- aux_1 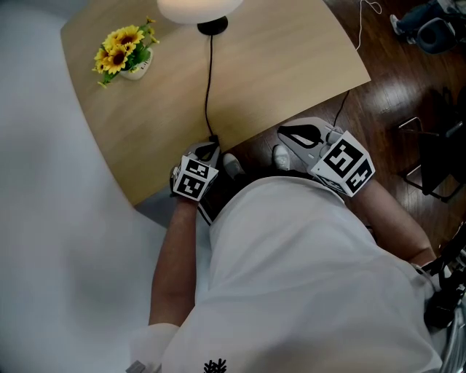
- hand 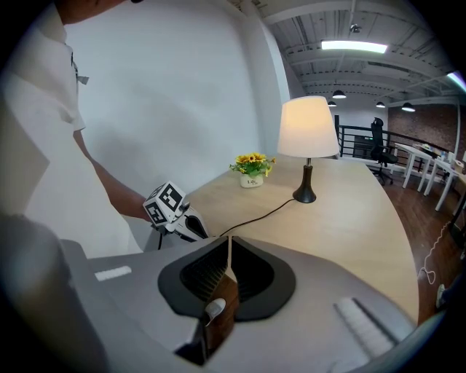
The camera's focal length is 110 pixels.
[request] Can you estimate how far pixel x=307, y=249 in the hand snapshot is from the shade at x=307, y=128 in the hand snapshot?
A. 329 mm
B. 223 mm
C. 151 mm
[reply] A.
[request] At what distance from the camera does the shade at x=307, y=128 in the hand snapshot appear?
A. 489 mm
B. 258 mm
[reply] B.
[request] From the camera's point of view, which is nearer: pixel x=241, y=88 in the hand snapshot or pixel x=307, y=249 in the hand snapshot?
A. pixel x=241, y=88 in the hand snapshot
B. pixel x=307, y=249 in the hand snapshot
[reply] B.
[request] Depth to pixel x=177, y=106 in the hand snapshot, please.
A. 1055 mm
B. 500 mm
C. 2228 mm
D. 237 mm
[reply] B.
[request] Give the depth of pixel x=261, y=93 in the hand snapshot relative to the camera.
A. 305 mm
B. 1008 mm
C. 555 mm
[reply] B.
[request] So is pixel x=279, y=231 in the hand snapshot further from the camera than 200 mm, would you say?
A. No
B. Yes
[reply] B.
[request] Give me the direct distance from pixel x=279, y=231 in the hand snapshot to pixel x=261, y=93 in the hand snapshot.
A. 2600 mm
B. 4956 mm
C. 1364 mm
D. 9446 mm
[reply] C.
